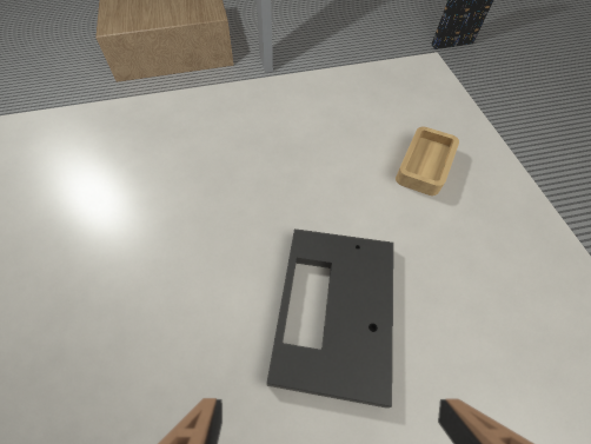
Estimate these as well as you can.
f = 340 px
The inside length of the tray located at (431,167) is 62 mm.
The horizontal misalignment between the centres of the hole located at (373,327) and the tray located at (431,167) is 188 mm.
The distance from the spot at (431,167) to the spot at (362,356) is 205 mm.
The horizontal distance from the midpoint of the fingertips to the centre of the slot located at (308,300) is 88 mm.
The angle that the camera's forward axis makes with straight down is 35°.
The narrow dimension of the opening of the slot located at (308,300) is 30 mm.
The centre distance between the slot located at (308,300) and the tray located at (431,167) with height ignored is 195 mm.
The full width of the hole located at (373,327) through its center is 7 mm.
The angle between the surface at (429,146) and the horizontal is 1°.
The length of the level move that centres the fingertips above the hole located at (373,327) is 84 mm.
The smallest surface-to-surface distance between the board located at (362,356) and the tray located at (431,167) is 73 mm.
